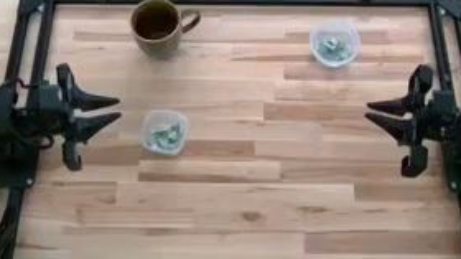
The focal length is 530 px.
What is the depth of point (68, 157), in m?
0.823
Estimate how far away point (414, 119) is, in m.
0.881
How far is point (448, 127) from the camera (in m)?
0.800
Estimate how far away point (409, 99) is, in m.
0.875
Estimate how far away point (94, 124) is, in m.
0.871
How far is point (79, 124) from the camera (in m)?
0.855
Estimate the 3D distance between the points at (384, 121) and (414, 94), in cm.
7.0
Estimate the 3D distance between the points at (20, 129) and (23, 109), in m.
0.034
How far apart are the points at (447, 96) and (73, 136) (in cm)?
59.6
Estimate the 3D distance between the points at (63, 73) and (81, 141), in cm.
12.2
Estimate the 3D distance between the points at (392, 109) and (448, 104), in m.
0.107
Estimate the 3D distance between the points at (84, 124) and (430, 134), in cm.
56.8
